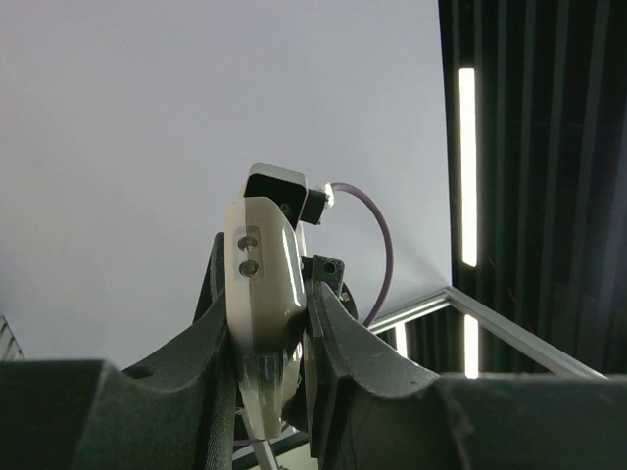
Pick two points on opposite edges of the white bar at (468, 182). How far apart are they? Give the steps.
Actual size: about 121.1 cm
Opposite edges: (467, 67), (470, 265)
Size in pixels = sqrt((470 - 467)^2 + (265 - 67)^2) = 198 px
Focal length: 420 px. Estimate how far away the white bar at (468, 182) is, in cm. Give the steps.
Distance = focal length * actual size / size in pixels = 420 * 121.1 / 198 = 256.9 cm
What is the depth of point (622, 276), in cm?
189.2
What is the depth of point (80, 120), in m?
0.68
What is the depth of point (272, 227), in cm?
12.2
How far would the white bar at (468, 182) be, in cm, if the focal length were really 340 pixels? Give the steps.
Distance = focal length * actual size / size in pixels = 340 * 121.1 / 198 = 207.9 cm
